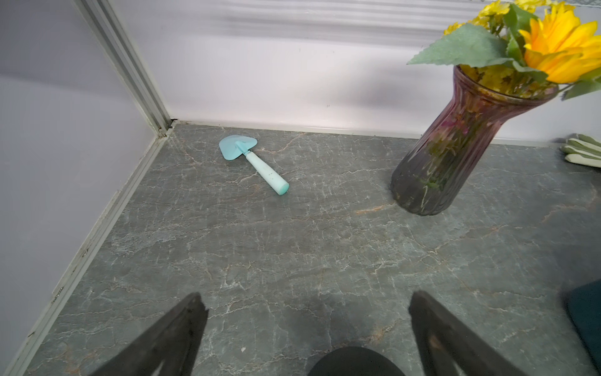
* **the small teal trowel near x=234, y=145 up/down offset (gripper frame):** 0.037 m down
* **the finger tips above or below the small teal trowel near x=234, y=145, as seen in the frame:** below
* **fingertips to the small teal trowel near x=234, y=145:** 0.377 m
